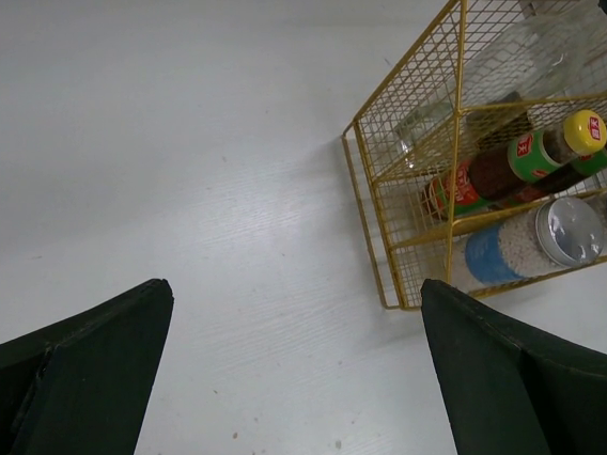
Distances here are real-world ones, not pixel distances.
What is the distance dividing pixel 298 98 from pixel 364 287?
23.6cm

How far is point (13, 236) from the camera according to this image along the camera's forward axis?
15.36 inches

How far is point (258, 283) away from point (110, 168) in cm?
19.0

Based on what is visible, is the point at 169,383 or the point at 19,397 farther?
the point at 169,383

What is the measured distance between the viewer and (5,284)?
38.0 centimetres

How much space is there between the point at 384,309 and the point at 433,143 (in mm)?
201

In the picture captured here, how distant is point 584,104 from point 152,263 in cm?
42.2

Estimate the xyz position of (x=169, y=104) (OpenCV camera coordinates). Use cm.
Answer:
(-14.5, -13.3, 45.8)

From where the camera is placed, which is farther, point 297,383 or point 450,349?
point 297,383

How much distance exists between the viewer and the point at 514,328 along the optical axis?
93 millimetres

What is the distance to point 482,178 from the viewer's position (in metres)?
0.39

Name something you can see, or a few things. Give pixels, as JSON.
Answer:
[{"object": "wire basket", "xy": [458, 142]}]

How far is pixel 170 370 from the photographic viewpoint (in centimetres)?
40.1

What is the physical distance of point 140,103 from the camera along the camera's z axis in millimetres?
450

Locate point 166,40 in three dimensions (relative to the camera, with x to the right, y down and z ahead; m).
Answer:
(-0.153, -0.209, 0.474)

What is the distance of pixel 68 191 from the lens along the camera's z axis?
0.41 metres

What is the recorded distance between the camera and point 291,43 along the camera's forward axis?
20.32 inches

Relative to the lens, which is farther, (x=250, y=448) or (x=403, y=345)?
(x=403, y=345)
